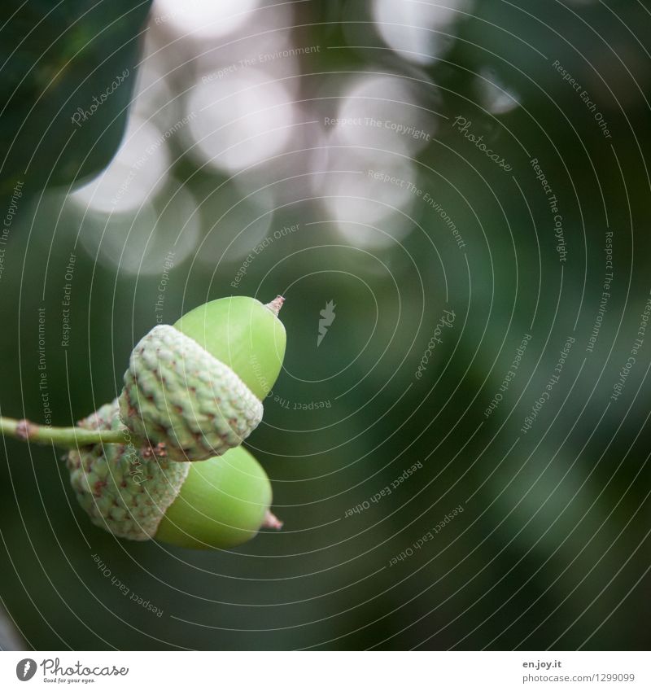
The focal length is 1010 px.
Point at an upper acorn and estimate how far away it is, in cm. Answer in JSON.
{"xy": [204, 378], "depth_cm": 12.5}
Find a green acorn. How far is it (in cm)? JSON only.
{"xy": [170, 492], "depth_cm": 13.3}
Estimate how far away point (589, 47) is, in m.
0.184
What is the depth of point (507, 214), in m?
0.188
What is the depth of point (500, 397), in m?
0.181
